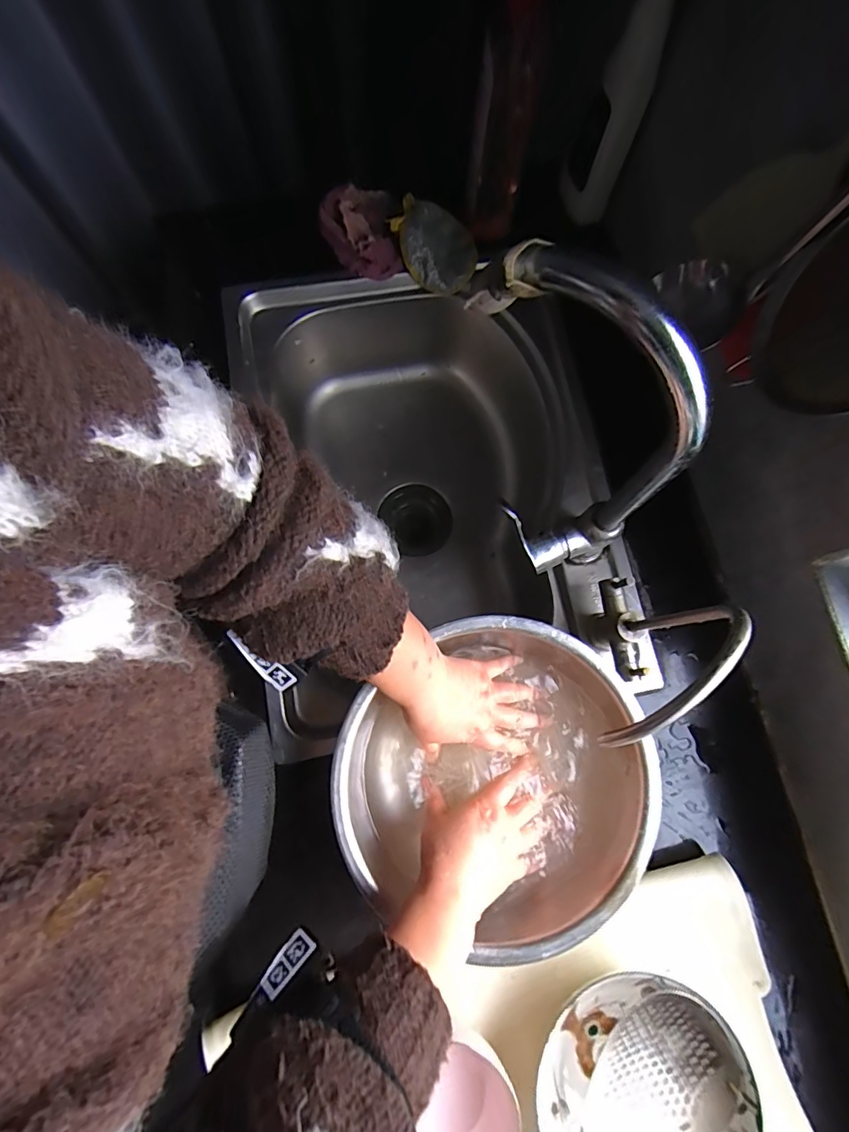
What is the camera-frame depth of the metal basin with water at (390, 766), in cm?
45.1
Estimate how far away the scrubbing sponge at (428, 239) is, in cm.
61.0
